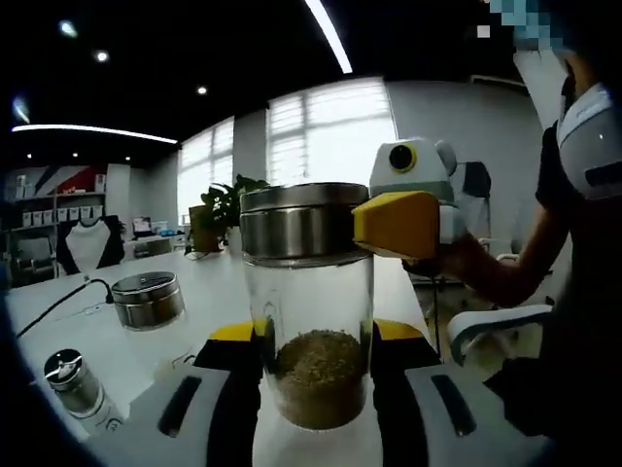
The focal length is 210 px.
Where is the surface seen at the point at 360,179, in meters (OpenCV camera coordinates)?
(0.489, -0.595, 2.271)

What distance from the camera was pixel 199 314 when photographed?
0.966ft

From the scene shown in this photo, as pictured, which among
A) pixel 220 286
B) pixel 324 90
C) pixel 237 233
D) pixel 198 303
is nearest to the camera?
pixel 198 303

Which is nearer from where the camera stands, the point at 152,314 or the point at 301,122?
the point at 152,314

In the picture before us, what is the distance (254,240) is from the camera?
0.070 meters

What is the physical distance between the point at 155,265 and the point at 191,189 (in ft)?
10.672

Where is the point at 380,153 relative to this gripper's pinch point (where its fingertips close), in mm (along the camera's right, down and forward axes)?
(61, -123, 49)

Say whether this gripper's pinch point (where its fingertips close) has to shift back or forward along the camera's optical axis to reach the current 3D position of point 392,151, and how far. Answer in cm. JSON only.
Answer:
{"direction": "forward", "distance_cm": 3.7}

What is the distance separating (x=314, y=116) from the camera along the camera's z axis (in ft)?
7.767

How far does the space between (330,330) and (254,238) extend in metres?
0.044

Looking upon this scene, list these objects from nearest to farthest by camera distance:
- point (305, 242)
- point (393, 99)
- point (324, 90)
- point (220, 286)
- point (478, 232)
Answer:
point (305, 242), point (220, 286), point (478, 232), point (393, 99), point (324, 90)

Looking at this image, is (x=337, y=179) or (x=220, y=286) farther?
(x=337, y=179)

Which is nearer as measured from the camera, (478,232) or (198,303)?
(198,303)

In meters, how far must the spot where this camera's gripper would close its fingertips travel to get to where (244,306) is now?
0.267

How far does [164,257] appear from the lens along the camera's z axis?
855 mm

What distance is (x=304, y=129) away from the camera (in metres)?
2.432

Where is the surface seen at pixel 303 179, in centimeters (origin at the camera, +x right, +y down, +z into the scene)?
(-17.4, -64.8, 250.7)

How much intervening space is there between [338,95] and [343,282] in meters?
2.801

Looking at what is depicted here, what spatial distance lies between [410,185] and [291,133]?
2.701 metres

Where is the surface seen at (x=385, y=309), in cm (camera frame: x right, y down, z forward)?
(10.8, 12.6, 29.8)

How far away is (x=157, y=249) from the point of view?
8.190 ft

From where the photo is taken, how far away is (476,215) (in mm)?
1220

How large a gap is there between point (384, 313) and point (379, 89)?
2690 millimetres

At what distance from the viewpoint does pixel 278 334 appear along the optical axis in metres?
0.072

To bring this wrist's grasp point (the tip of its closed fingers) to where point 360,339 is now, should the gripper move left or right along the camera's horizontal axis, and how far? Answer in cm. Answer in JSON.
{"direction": "right", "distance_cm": 2.0}

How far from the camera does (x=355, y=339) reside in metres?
0.074

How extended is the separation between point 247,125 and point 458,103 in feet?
9.617
